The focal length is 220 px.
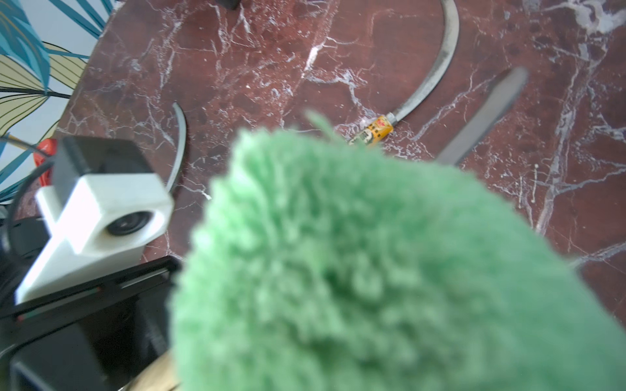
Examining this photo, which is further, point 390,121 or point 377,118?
point 377,118

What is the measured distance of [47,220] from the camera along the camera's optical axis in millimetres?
101

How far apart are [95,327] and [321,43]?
1.145ft

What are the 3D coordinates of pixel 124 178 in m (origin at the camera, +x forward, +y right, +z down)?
(0.099, -0.082, -0.006)

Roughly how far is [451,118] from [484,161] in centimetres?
5.7

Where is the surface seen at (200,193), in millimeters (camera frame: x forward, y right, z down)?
(339, -166, 2)

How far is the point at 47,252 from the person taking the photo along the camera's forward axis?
98 millimetres

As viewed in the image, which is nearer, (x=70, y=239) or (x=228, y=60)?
(x=70, y=239)

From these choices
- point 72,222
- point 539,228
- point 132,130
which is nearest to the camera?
point 72,222

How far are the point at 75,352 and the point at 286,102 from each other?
29.3 centimetres

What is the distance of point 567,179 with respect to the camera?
8.46 inches

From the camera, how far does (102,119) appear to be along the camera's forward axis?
0.427 meters

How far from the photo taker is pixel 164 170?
1.197 ft

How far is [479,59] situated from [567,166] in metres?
0.135

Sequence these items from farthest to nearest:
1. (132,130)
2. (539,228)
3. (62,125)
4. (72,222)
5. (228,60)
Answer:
(62,125) > (132,130) > (228,60) > (539,228) > (72,222)

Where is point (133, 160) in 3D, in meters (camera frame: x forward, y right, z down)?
(0.107, -0.085, -0.015)

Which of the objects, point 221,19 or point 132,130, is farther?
point 132,130

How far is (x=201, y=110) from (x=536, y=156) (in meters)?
0.435

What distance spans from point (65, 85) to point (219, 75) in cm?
43.2

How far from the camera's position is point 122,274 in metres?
0.141

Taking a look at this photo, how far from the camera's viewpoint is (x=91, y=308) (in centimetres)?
11.6

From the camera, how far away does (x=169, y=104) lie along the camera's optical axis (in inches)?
14.90

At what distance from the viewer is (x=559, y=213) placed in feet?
0.701
